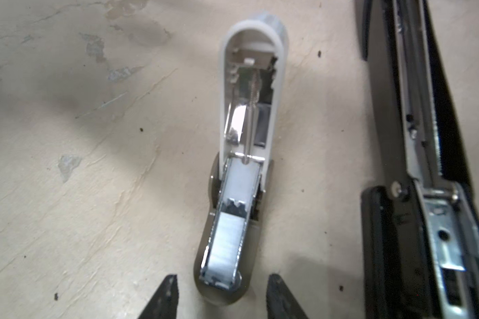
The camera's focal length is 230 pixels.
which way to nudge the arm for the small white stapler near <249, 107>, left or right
Right!
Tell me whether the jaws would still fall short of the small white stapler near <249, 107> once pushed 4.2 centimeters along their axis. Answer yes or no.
no
